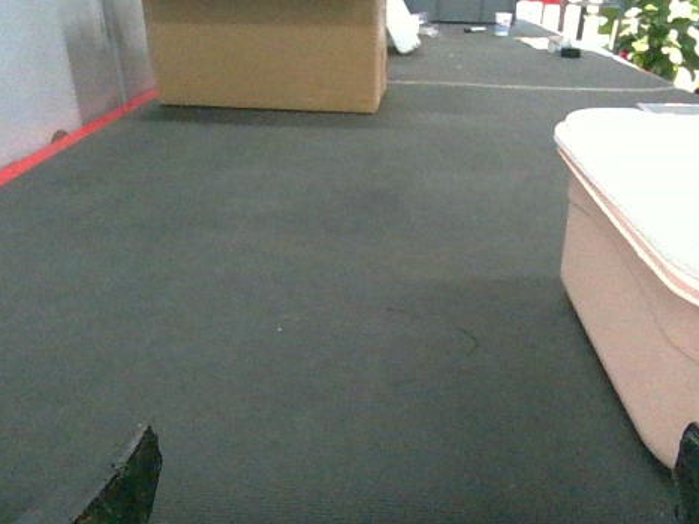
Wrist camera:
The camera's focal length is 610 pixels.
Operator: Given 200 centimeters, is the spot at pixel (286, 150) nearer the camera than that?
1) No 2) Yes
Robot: 2
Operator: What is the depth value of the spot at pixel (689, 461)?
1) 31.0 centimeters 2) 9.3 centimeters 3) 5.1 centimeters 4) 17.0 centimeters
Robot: 2
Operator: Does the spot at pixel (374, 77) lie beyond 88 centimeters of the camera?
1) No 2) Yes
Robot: 2
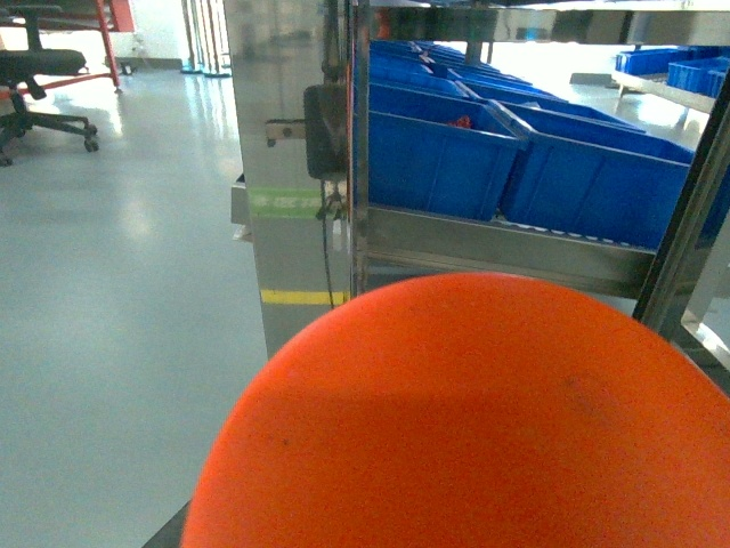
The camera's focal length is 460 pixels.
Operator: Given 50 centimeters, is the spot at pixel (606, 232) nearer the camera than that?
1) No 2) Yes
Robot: 1
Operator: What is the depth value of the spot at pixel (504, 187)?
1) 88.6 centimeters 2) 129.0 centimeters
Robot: 1
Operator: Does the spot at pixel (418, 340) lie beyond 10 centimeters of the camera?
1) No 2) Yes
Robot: 1
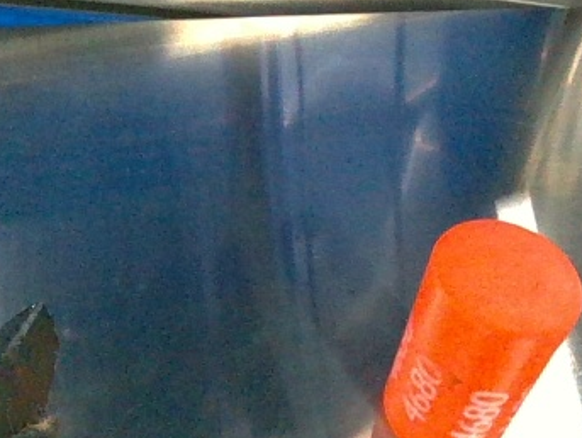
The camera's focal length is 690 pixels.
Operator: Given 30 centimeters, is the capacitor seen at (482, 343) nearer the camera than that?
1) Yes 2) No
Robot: 1
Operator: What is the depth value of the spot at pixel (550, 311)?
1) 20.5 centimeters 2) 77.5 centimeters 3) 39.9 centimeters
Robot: 1
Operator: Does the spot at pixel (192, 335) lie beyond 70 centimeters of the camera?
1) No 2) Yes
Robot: 1
